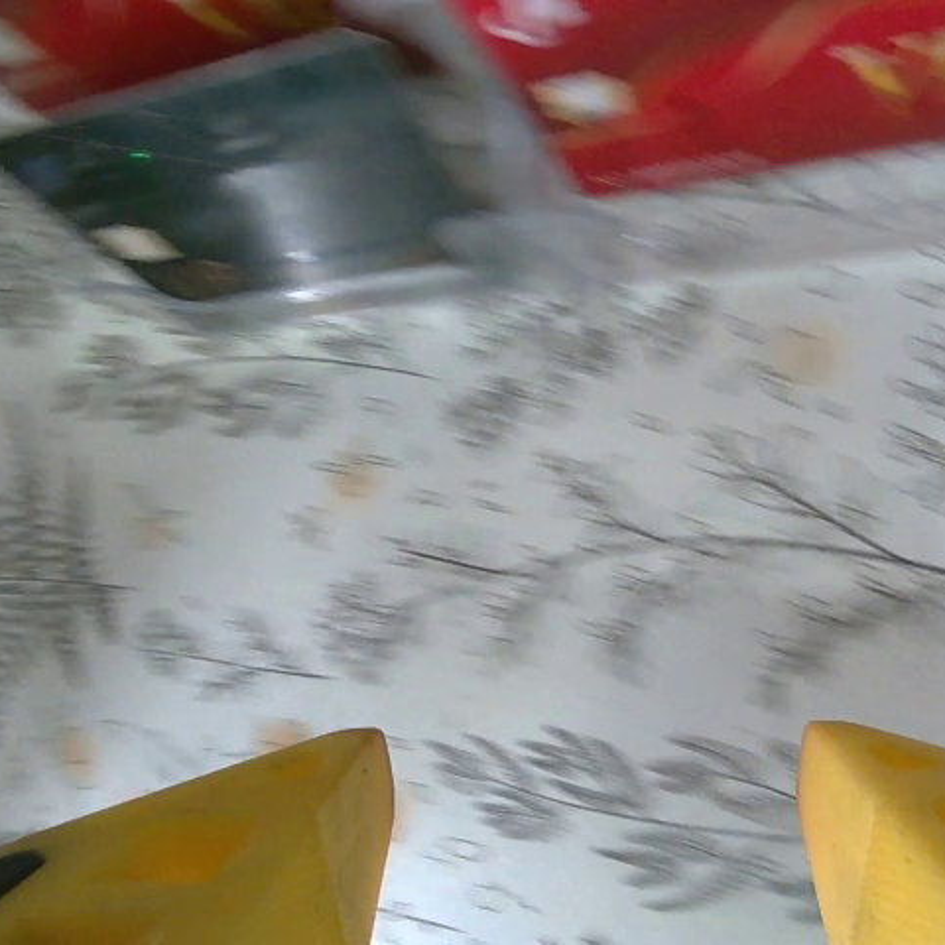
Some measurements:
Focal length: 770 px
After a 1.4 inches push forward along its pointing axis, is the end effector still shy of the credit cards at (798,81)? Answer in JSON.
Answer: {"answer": true}
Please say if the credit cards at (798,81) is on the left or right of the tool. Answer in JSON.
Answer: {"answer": "right"}
